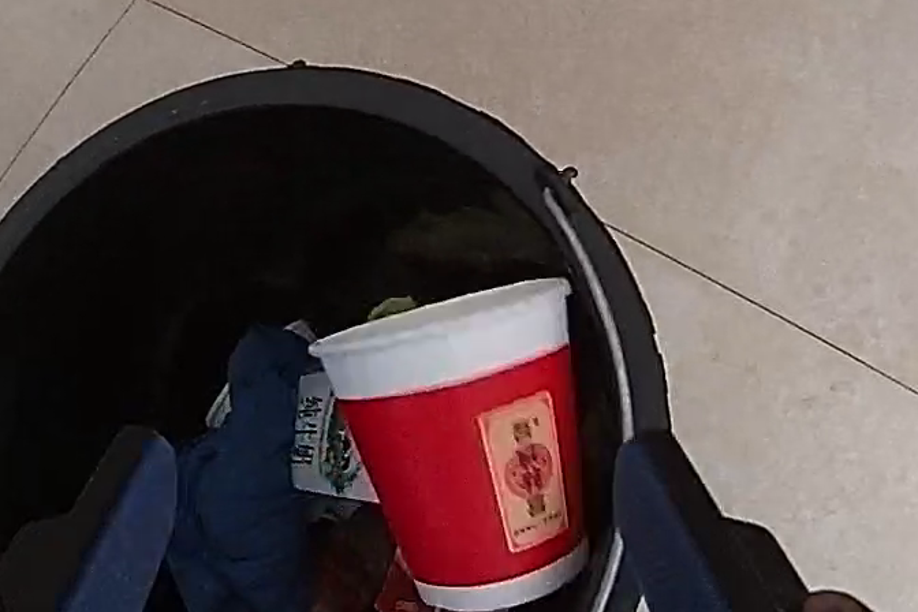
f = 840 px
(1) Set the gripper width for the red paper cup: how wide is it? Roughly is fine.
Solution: About 58 mm.
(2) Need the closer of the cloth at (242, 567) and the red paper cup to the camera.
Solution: The red paper cup.
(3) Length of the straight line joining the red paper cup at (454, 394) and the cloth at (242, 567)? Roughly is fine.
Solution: Estimated: 175 mm.
